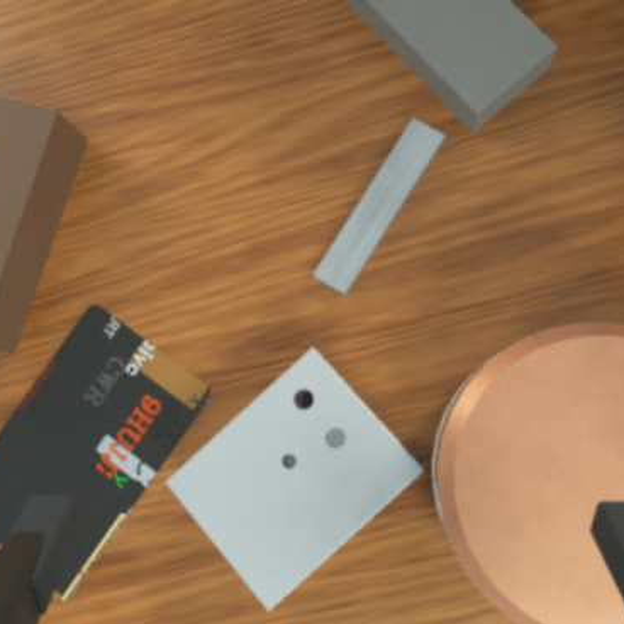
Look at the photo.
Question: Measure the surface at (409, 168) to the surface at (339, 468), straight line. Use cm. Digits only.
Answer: 10.0

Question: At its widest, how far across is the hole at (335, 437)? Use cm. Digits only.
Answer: 0.6

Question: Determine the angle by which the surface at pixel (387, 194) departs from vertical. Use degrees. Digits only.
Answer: 90

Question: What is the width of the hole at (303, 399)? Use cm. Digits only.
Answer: 0.6

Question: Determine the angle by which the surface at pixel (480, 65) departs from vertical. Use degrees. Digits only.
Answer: 90

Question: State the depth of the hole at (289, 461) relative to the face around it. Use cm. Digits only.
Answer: 0.7

